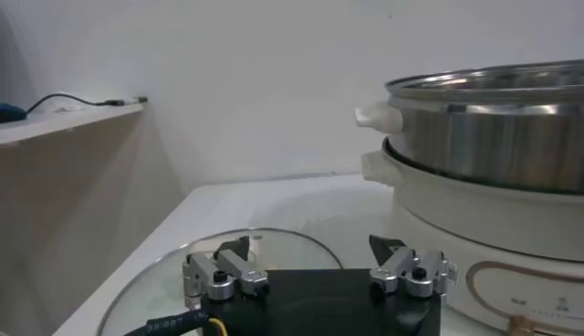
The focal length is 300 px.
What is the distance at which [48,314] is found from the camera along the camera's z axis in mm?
1027

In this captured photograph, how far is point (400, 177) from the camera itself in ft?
1.055

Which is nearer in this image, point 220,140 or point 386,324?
point 386,324

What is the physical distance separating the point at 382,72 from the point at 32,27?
2.679 ft

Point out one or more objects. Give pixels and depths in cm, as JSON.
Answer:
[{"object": "steamer", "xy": [492, 128], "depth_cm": 22.8}]

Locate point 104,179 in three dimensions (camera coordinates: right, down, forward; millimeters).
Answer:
(-514, 18, 820)

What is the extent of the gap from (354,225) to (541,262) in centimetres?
28.8

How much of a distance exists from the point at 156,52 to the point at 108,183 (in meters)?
0.386

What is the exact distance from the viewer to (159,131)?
75.3cm

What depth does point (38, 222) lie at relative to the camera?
896mm

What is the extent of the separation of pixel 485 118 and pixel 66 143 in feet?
3.079

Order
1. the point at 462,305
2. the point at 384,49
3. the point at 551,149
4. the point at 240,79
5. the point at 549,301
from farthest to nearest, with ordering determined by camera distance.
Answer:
the point at 240,79
the point at 384,49
the point at 462,305
the point at 549,301
the point at 551,149

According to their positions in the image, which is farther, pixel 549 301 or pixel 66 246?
pixel 66 246

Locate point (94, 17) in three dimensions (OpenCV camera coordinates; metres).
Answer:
(-0.450, -0.354, 0.678)

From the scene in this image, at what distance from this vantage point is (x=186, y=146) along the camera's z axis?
758 mm

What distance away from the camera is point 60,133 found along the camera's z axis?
78.2 centimetres

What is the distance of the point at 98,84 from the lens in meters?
0.731

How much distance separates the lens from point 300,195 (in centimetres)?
65.1
